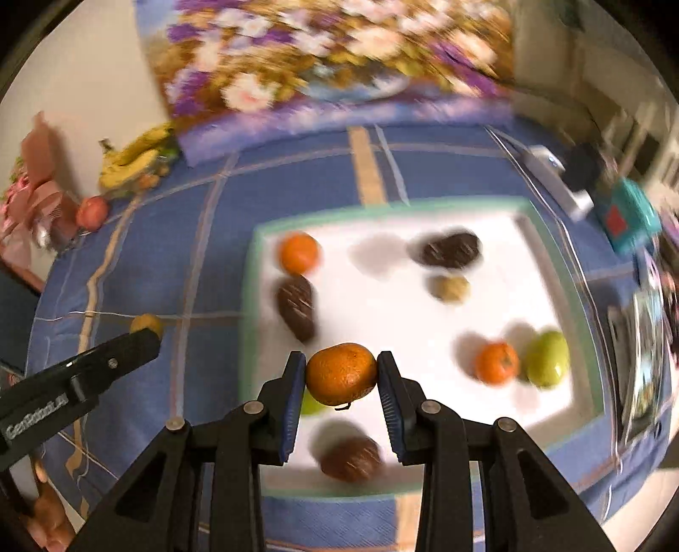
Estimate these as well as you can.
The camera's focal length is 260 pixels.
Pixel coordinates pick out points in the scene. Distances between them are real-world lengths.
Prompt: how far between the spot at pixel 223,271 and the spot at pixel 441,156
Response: Around 30.3 centimeters

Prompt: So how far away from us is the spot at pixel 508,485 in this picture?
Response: Around 4.2 centimeters

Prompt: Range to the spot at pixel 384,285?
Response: Around 22.3 centimeters

